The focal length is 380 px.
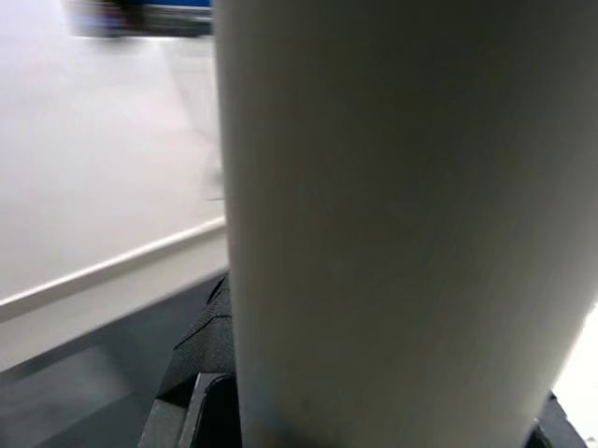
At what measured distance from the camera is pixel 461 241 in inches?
2.52

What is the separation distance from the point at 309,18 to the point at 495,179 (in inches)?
1.53

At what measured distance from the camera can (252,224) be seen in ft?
0.24

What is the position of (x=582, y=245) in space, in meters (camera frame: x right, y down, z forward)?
(0.046, 0.004, 0.062)

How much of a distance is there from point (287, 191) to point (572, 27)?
0.160 feet

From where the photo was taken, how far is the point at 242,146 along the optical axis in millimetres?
71

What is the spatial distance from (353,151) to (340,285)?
0.03 metres

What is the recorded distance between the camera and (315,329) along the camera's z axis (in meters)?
0.07

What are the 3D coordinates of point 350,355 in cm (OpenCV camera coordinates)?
(1.0, 2.7, 7.5)

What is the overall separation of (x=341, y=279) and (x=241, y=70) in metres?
0.04

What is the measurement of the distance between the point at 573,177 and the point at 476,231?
0.055ft

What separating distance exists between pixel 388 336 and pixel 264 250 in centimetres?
2.9

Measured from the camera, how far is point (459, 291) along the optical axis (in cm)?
6.7

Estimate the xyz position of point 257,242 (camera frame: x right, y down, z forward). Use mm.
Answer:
(-8, 5, 74)

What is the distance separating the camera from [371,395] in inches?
3.02

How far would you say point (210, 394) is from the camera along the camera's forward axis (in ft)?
0.23

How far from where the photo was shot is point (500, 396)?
0.07m

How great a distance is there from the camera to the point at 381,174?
0.06m
